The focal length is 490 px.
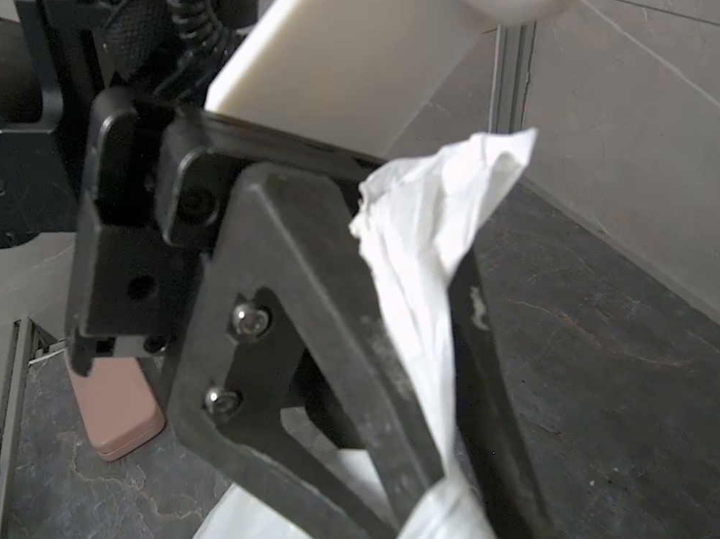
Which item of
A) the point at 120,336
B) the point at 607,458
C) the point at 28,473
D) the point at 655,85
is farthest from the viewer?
the point at 655,85

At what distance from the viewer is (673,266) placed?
572mm

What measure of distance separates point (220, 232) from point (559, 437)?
1.358 ft

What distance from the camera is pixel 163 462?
442 mm

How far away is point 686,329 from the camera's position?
50.1cm

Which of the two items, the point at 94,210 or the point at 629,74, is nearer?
the point at 94,210

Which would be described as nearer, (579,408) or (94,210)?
(94,210)

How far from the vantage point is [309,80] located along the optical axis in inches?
4.15

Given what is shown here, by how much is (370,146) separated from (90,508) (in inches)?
17.47

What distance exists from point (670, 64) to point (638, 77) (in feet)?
0.12

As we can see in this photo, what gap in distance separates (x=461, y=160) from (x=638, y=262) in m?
0.60

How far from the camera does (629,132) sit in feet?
1.91

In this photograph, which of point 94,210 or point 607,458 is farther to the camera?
point 607,458

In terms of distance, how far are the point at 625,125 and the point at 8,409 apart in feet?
2.46

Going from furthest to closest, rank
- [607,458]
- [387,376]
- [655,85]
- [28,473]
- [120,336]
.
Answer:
[655,85] > [28,473] > [607,458] > [120,336] > [387,376]

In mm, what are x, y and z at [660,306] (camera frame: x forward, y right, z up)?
(528, 312, -39)

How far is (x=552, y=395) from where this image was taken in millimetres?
461

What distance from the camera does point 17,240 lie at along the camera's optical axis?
0.556ft

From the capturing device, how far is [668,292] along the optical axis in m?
0.54

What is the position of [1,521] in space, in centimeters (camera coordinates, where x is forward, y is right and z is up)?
(41.0, -33.0, -21.6)

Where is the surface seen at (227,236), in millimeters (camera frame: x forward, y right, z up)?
(95, -27, 6)

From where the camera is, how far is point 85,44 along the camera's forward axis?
149mm

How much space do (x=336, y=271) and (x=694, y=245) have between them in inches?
22.83
